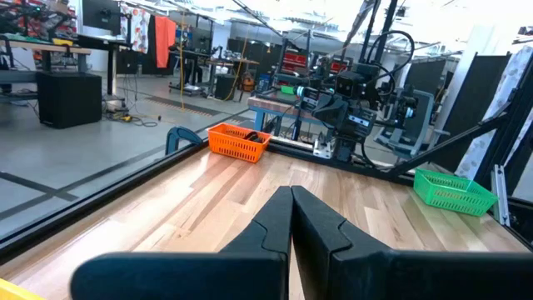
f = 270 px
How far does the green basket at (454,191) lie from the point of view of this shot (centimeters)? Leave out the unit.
60.6

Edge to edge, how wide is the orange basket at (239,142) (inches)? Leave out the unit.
5.8

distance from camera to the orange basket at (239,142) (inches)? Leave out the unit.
26.2

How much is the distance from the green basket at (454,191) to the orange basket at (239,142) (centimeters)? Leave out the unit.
50.8

